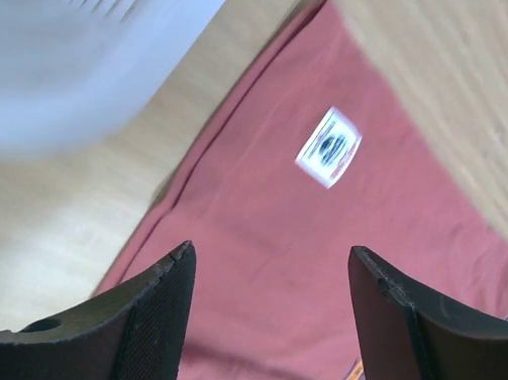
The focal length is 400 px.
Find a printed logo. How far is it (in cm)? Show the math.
Position in the image: (326, 154)
Opposite edges: (312, 176), (349, 121)
Size in pixels = √((349 − 312)² + (176 − 121)²) = 66 px
Physical size ≈ 4.6 cm
Depth = focal length × physical size / size in pixels = 400 × 4.6 / 66 = 27.9 cm
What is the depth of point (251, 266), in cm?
27.0
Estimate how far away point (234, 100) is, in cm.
22.6
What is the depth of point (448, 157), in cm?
33.8
